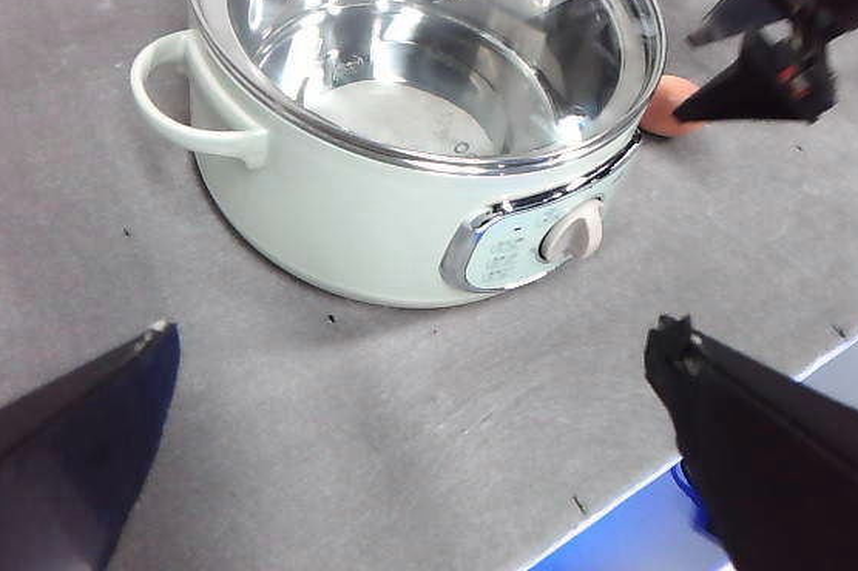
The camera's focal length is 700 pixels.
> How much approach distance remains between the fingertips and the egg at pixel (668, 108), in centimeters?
36.5 centimeters
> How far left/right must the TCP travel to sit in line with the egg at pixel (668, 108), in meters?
Right by 0.175 meters
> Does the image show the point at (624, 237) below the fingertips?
No
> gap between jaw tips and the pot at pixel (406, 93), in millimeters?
361 millimeters
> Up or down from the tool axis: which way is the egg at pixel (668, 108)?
Down
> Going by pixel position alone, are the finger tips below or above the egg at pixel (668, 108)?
Below
